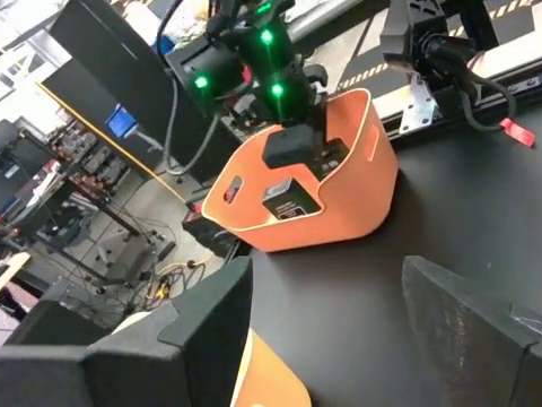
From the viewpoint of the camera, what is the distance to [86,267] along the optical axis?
3.047 m

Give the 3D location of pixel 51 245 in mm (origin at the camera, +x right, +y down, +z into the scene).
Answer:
(-1729, 336, 2991)

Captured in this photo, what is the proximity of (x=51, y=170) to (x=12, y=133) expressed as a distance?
0.338 meters

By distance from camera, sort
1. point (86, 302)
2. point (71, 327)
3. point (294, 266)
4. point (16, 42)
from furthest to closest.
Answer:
point (16, 42) → point (86, 302) → point (71, 327) → point (294, 266)

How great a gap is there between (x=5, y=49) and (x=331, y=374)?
562.6 cm

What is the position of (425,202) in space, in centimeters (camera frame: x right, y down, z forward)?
(19.0, -0.1, 43.7)

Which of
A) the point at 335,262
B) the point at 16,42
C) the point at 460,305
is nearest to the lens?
the point at 460,305

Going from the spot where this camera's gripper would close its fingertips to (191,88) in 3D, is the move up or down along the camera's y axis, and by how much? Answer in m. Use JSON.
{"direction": "up", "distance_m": 0.141}

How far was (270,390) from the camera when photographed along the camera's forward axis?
0.301 meters

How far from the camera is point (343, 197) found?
0.411 m

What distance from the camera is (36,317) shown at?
85.99 inches

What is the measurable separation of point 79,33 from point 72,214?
1.621 metres

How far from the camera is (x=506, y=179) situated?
38.0 cm

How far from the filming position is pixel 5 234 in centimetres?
268.6

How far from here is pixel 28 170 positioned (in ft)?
9.117

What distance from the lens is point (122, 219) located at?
3291 mm

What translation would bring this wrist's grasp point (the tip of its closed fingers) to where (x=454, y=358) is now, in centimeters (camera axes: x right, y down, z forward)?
(2.2, 1.3, -3.3)

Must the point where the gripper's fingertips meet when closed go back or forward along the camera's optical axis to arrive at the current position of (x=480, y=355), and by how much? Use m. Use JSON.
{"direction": "back", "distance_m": 0.042}

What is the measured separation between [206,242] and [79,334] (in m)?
0.974

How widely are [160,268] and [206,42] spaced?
8.800 feet

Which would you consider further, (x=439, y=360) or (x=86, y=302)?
(x=86, y=302)

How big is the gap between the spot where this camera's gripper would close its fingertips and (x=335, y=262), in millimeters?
373

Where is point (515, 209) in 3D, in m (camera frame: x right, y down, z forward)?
(0.246, 0.006, 0.350)

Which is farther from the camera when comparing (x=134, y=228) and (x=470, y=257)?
(x=134, y=228)

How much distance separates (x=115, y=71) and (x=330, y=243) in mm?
2858

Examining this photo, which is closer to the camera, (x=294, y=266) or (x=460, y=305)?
(x=460, y=305)

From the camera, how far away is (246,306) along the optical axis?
97 millimetres
